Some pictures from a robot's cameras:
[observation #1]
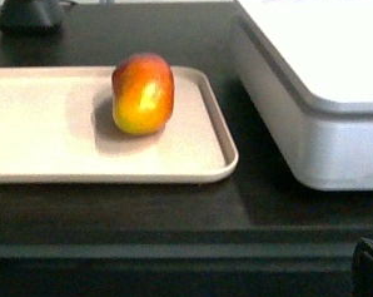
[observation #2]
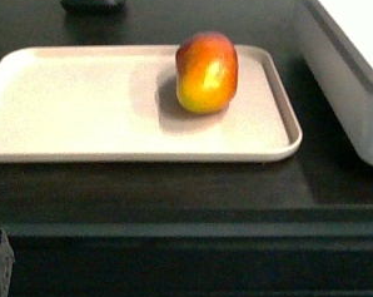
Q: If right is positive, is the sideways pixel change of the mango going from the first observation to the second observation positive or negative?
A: Positive
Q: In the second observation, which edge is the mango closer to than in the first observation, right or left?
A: Right
